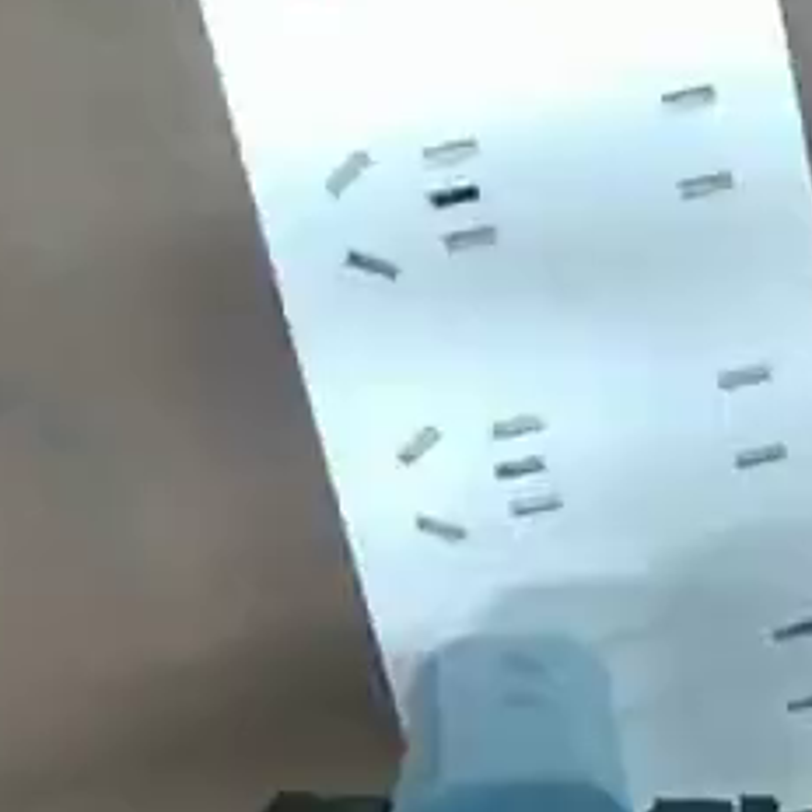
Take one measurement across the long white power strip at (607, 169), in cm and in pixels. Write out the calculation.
Physical span: about 8.1 cm
Edges: (263, 235), (803, 132)
Apparent span = sqrt((803 - 263)^2 + (235 - 132)^2) = 550 px
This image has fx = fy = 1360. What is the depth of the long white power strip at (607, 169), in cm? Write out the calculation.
Depth = focal length * physical span / apparent span = 1360 * 8.1 / 550 = 20.0 cm
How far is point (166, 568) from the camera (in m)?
0.235
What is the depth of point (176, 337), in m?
0.225
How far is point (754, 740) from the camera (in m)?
0.218
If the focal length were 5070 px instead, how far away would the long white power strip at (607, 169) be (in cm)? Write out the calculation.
Depth = focal length * physical span / apparent span = 5070 * 8.1 / 550 = 74.7 cm
